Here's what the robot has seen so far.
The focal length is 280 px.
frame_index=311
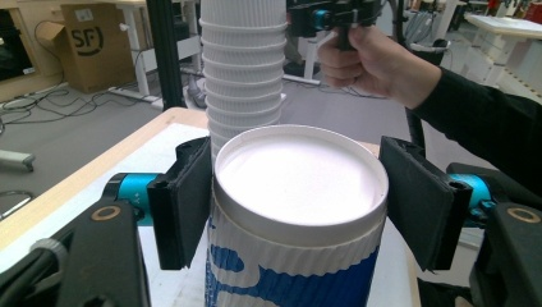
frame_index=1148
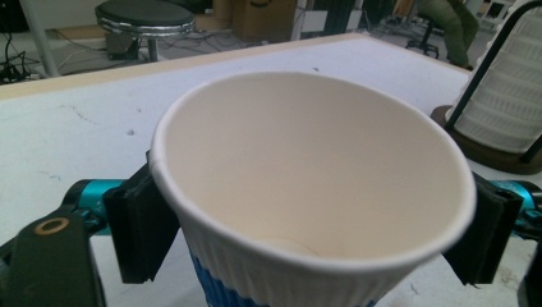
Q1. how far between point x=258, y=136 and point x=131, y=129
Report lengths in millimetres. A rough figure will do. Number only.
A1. 157

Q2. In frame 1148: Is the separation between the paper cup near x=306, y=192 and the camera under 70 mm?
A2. no

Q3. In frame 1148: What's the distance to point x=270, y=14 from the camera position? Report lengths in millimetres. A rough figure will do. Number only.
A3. 2392

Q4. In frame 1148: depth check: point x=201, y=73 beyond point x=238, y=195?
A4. yes

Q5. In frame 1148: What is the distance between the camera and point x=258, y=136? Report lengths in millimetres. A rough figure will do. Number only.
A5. 101

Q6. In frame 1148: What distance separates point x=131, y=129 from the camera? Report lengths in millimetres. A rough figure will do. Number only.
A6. 217

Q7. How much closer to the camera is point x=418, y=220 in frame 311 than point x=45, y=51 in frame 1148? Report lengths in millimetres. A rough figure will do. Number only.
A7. 1223

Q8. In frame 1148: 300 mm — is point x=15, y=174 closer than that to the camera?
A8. yes

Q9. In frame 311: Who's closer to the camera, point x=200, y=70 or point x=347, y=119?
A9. point x=347, y=119

